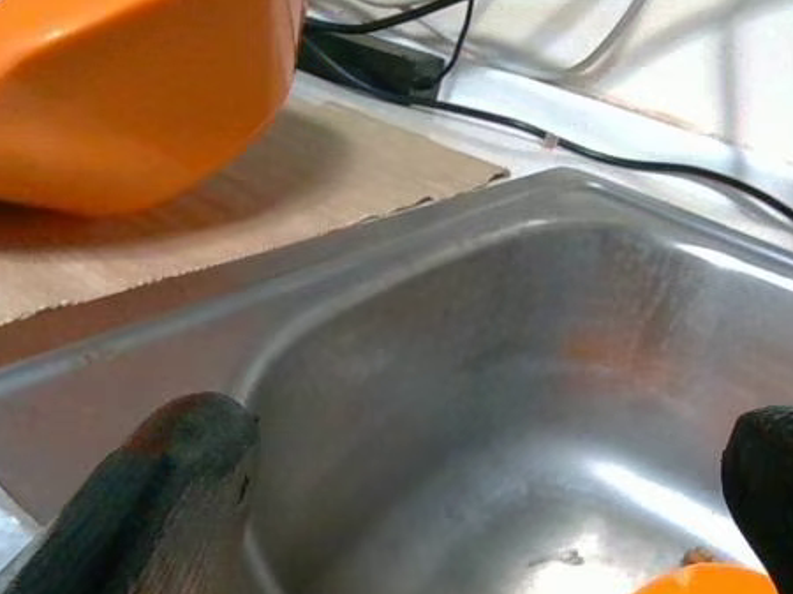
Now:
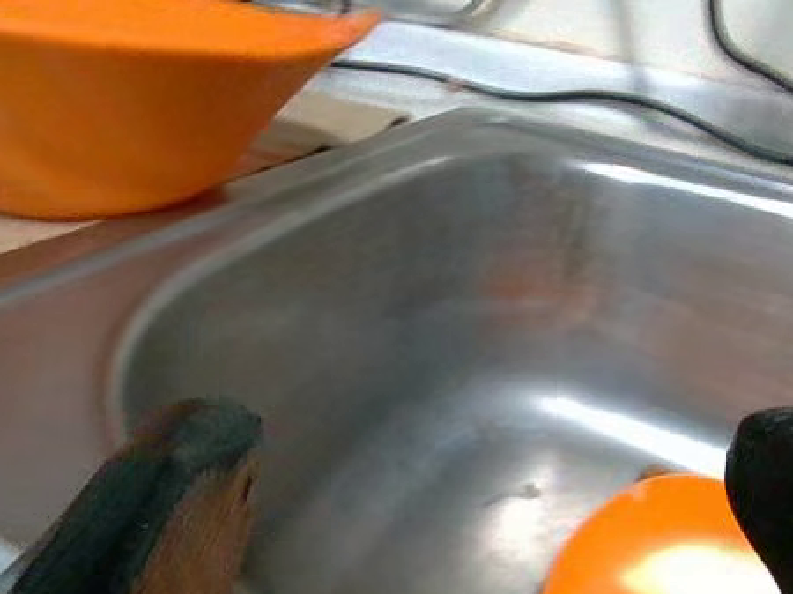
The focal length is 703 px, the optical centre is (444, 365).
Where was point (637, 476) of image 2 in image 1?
[682, 558]
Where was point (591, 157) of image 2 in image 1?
[682, 236]
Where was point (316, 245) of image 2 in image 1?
[413, 299]
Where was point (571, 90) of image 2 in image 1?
[667, 162]
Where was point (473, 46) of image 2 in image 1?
[575, 106]
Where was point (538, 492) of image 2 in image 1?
[581, 560]
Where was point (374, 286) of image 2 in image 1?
[456, 339]
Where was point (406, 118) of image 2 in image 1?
[505, 174]
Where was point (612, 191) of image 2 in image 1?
[698, 272]
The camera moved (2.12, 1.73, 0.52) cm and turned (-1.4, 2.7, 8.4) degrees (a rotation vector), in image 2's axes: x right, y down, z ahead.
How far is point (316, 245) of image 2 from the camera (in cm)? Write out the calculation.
In image 1: (413, 299)
Lens distortion: small
Corrected for the turn = (413, 299) rotated by (1.4, -2.7, -8.4) degrees = (369, 289)
Shift in x = 369 - 316 = 53 px
Pixels from centre = 369 - 444 = -75 px
Depth = (focal length * move right - pixels from centre * move ahead) / shift = (703 * 2.12 - (-75) * 0.52) / 53 = (1490.36 - (-39)) / 53 = 1529.36 / 53 = 28.9 cm
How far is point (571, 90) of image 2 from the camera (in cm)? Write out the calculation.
In image 1: (667, 162)
Lens distortion: small
Corrected for the turn = (667, 162) rotated by (1.4, -2.7, -8.4) degrees = (600, 118)
Shift in x = 600 - 571 = 29 px
Pixels from centre = 600 - 444 = 156 px
Depth = (focal length * move right - pixels from centre * move ahead) / shift = (703 * 2.12 - 156 * 0.52) / 29 = (1490.36 - 81.12) / 29 = 1409.24 / 29 = 48.6 cm
